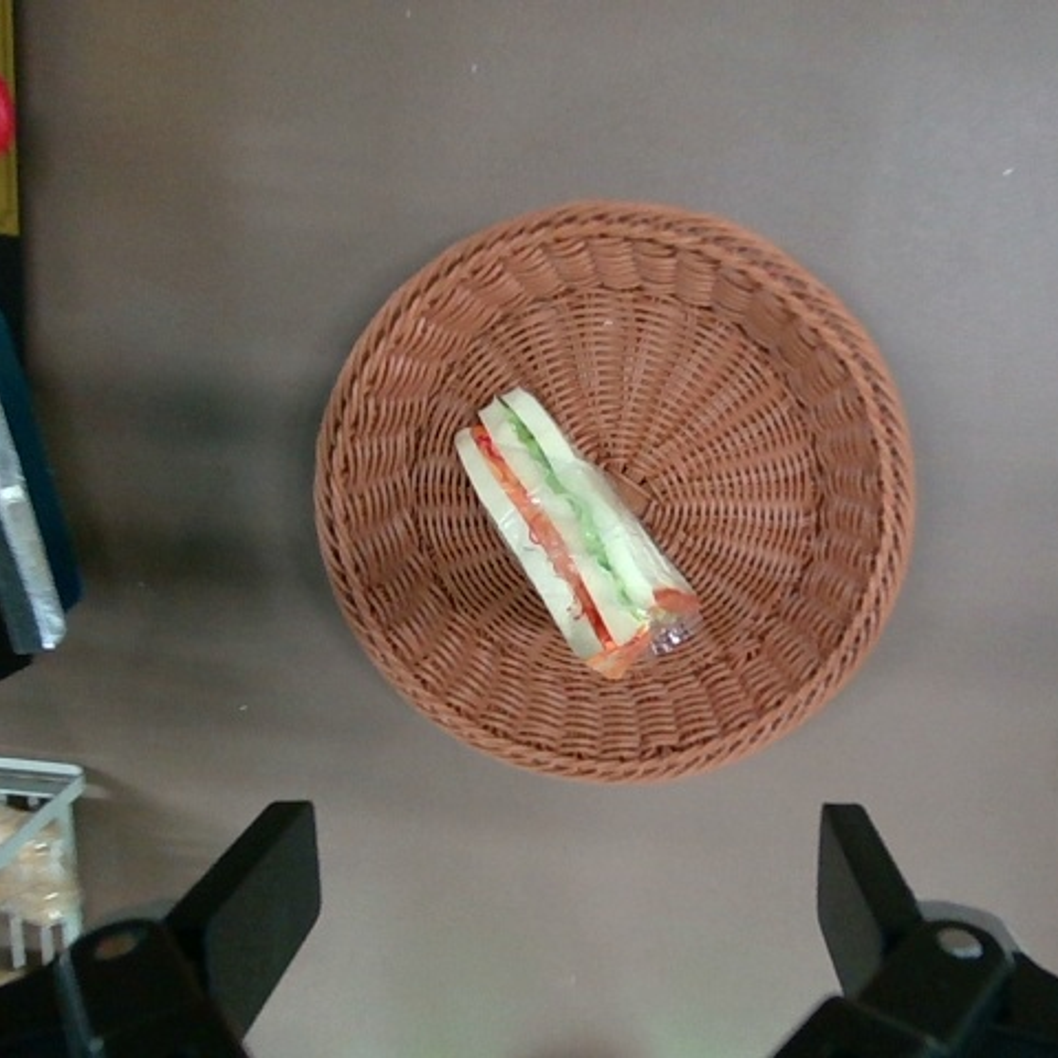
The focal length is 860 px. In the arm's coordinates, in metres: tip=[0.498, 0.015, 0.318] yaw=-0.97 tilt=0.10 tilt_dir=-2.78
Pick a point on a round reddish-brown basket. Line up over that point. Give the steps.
Round reddish-brown basket: pixel (699, 364)
Going straight down, the gripper lands at: (619, 525)
Gap right in the image ≈ 0.040 m
Gap up in the image ≈ 0.065 m
Image right, in the arm's axes = (cos(yaw), sin(yaw)) = (cos(-0.97), sin(-0.97)) = (0.565, -0.825)
Image up, in the arm's axes = (-sin(yaw), cos(yaw)) = (0.825, 0.565)
Move = gap right × image right + gap up × image up = 0.040 × (0.565, -0.825) + 0.065 × (0.825, 0.565) = (0.076, 0.004) m
Goal = tip + move = (0.498, 0.015) + (0.076, 0.004) = (0.574, 0.019) m
Length of the move = √(0.076² + 0.004²) = 0.076 m
Lined up before the move (within 0.02 m)? 0.076 ≥ 0.02, so no
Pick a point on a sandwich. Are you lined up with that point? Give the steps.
Sandwich: pixel (616, 596)
Going straight down, the gripper lands at: (619, 525)
Gap right in the image ≈ -0.001 m
Gap up in the image ≈ -0.025 m
Image right, in the arm's axes = (cos(yaw), sin(yaw)) = (cos(-0.97), sin(-0.97)) = (0.565, -0.825)
Image up, in the arm's axes = (-sin(yaw), cos(yaw)) = (0.825, 0.565)
Move = gap right × image right + gap up × image up = -0.001 × (0.565, -0.825) + (-0.025) × (0.825, 0.565) = (-0.021, -0.013) m
Goal = tip + move = (0.498, 0.015) + (-0.021, -0.013) = (0.477, 0.002) m
Length of the move = √((-0.021)² + (-0.013)²) = 0.025 m
Lined up (within 0.02 m)? 0.025 ≥ 0.02, so no
